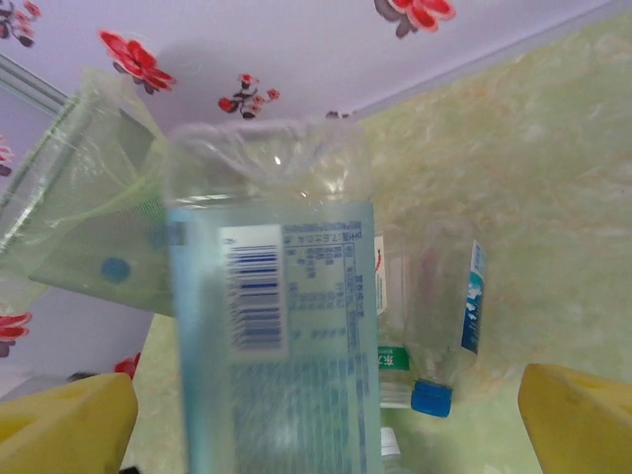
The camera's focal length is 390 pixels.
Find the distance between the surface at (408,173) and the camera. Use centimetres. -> Depth: 46.4 centimetres.
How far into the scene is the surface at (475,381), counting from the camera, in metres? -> It's about 0.318 metres away.
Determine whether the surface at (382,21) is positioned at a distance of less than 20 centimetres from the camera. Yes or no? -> No.
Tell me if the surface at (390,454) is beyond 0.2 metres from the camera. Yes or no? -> Yes.
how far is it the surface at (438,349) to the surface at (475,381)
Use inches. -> ~1.9 inches
